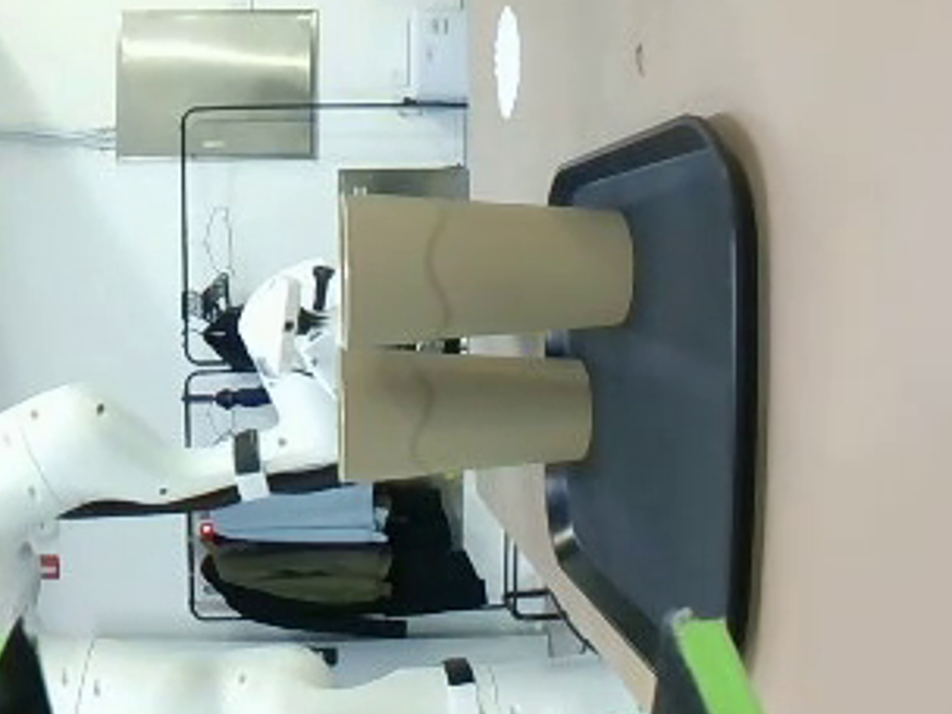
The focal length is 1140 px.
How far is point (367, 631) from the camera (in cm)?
416.9
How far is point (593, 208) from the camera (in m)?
0.671
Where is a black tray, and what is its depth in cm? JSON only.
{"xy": [652, 515], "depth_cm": 56.0}
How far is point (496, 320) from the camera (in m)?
0.601
